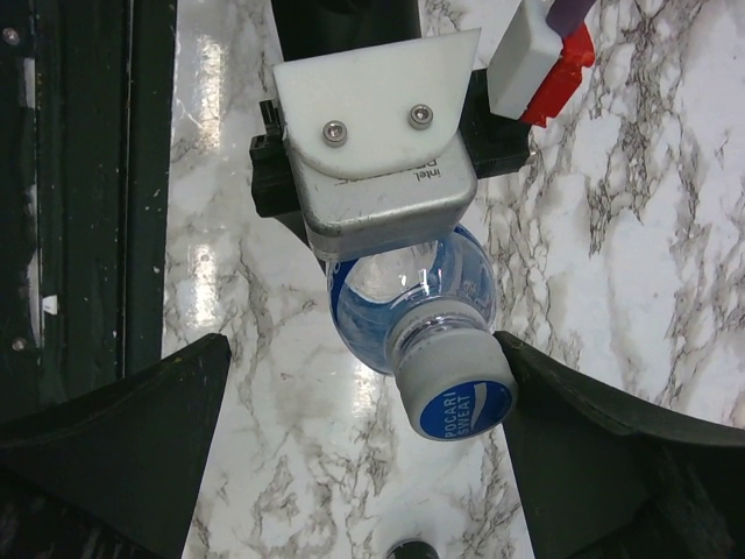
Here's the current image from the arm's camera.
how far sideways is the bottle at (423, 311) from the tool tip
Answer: Right by 20 mm
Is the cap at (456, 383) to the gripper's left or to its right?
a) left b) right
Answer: b
